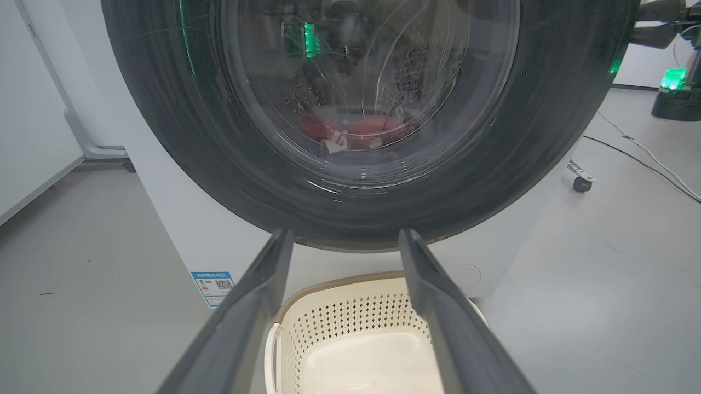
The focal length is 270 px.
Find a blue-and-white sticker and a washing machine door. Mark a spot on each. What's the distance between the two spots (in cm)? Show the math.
Blue-and-white sticker: pixel (213, 287), depth ≈ 45.0 cm
Washing machine door: pixel (164, 137), depth ≈ 26.6 cm
Difference in the image plane ≈ 22.0 cm
Depth difference = 45.0 - 26.6 = 18.4 cm
Total distance = √(difference in the image plane² + depth difference²) = √(22.0² + 18.4²) = 28.7 cm
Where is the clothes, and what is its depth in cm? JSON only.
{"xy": [362, 131], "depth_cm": 40.1}
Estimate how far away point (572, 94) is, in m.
0.256
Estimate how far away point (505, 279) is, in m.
0.595
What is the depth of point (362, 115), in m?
0.387
